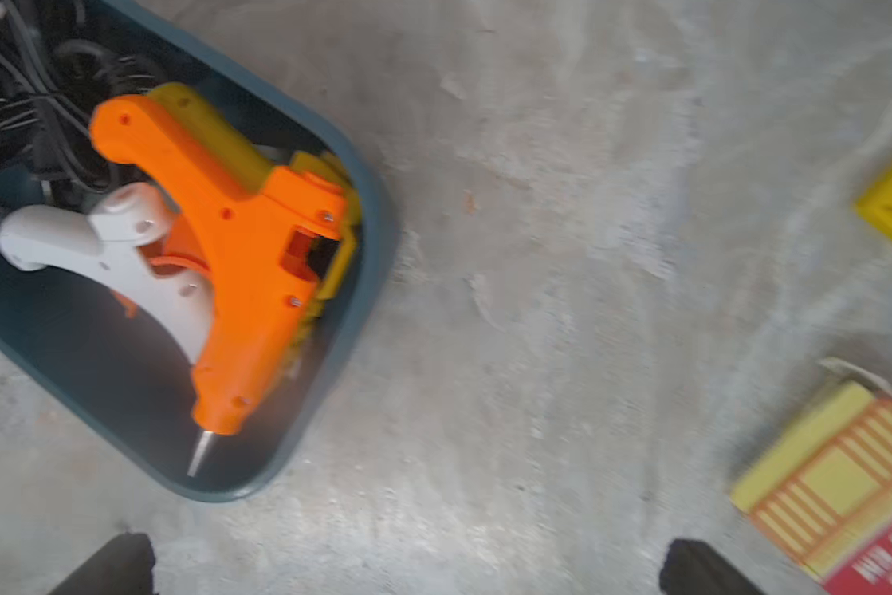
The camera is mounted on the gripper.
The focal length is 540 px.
Q1. Tell me which way, left or right, the TCP should go for the orange hot melt glue gun seen at (245, 234).
A1. Left, I think.

Q2. Tool tip moves 0.06 m along its heading. Still short of the orange hot melt glue gun seen at (245, 234) afterwards?
A2. Yes.

